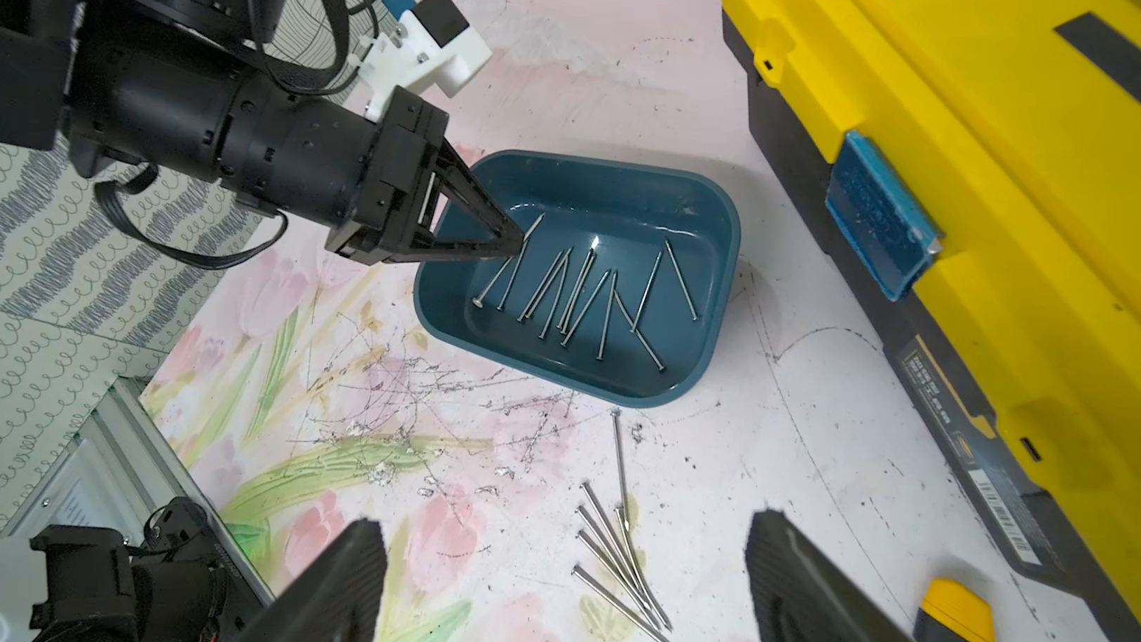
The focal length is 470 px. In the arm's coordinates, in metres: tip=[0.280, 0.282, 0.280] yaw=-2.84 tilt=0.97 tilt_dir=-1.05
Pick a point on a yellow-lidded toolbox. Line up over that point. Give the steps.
Yellow-lidded toolbox: at (985, 20)
Spot straight below the gripper: (680, 534)
Error right in the picture: about 0.159 m
Error up in the picture: about 0.180 m
Picture right, in the arm's axes = (cos(yaw), sin(yaw)) = (cos(-2.84), sin(-2.84)) = (-0.955, -0.297)
Picture up, in the arm's axes = (-sin(yaw), cos(yaw)) = (0.297, -0.955)
Move = error right * picture right + error up * picture up = 0.159 * (-0.955, -0.297) + 0.180 * (0.297, -0.955) = (-0.098, -0.219) m
Goal = tip + move = (0.280, 0.282) + (-0.098, -0.219) = (0.182, 0.063) m
Length of the move = sqrt((-0.098)^2 + (-0.219)^2) = 0.240 m
Lined up to begin with (within 0.02 m)? 0.240 >= 0.02, so no
